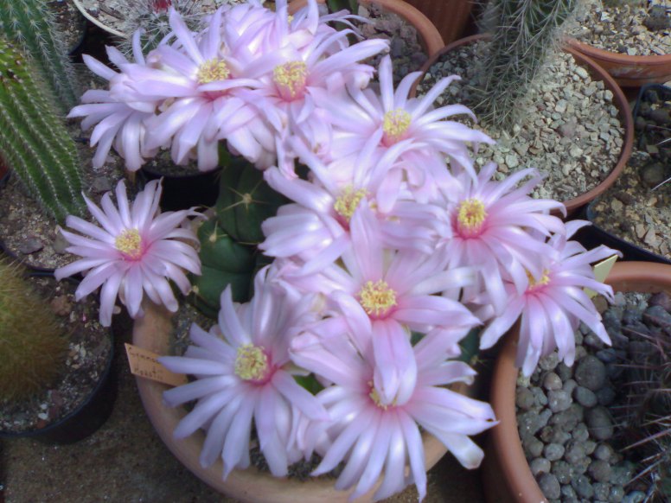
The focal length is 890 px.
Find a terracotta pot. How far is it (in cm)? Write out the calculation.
Location: (594, 76)
Edges: (459, 40), (630, 154)
Size in the image = √((630 − 459)² + (154 − 40)²) = 206 px
Physical size ≈ 13.6 cm
Distance = focal length × physical size / size in the image = 890 × 13.6 / 206 = 58.8 cm
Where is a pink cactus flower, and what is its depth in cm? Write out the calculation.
Location: (247, 379)
Edges: (225, 478), (266, 267)
Size in the image = √((266 − 225)² + (478 − 267)²) = 215 px
Physical size ≈ 9.1 cm
Distance = focal length × physical size / size in the image = 890 × 9.1 / 215 = 37.7 cm
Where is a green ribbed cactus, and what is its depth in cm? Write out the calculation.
Location: (246, 201)
Edges: (241, 160), (249, 244)
Size in the image = √((249 − 241)² + (244 − 160)²) = 84 px
Physical size ≈ 4.0 cm
Distance = focal length × physical size / size in the image = 890 × 4.0 / 84 = 42.4 cm
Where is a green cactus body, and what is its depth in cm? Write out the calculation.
Location: (221, 268)
Edges: (215, 219), (215, 316)
Size in the image = 316 − 219 = 97 px
Physical size ≈ 4.8 cm
Distance = focal length × physical size / size in the image = 890 × 4.8 / 97 = 44.0 cm
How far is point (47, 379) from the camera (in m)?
0.508
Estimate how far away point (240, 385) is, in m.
0.379
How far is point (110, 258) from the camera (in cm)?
43.4
